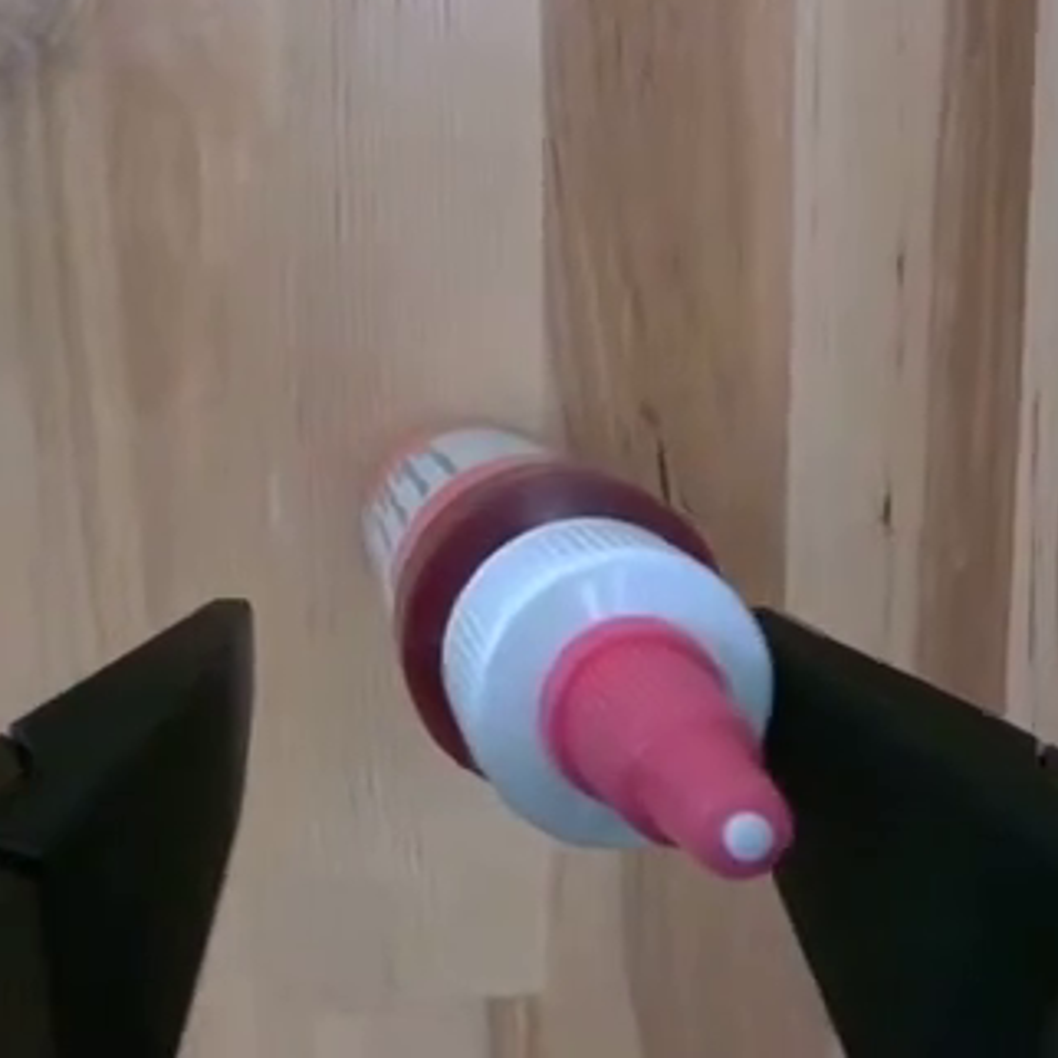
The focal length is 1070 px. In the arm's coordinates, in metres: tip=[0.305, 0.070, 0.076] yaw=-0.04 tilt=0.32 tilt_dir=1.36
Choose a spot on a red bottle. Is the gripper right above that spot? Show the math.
Red bottle: at (510, 599)
Where the gripper would land: (511, 660)
Error right in the image ~ -0.002 m
Error up in the image ~ 0.009 m
Image right, in the arm's axes = (cos(yaw), sin(yaw)) = (cos(-0.04), sin(-0.04)) = (0.999, -0.040)
Image up, in the arm's axes = (-sin(yaw), cos(yaw)) = (0.040, 0.999)
Move = error right * image right + error up * image up = -0.002 * (0.999, -0.040) + 0.009 * (0.040, 0.999) = (-0.002, 0.009) m
Target = tip + move = (0.305, 0.070) + (-0.002, 0.009) = (0.303, 0.079) m
Distance to move = sqrt((-0.002)**2 + 0.009**2) = 0.009 m
Lined up (within 0.02 m)? 0.009 < 0.02, so yes
